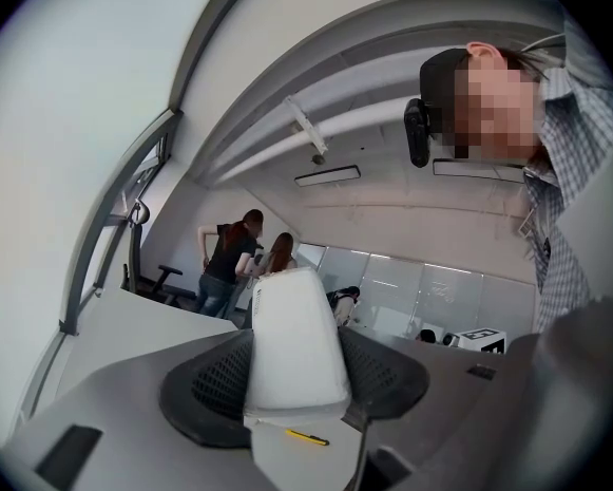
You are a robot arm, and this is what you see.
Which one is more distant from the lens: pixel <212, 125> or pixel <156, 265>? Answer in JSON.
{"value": "pixel <156, 265>"}
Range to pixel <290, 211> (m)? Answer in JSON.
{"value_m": 4.39}
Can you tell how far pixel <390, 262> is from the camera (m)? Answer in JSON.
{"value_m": 3.00}
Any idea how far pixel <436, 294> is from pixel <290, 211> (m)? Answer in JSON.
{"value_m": 3.85}
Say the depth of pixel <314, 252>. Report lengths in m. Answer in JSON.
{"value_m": 4.24}
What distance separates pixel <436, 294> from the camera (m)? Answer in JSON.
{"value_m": 2.29}
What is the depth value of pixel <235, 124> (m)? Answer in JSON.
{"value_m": 1.06}
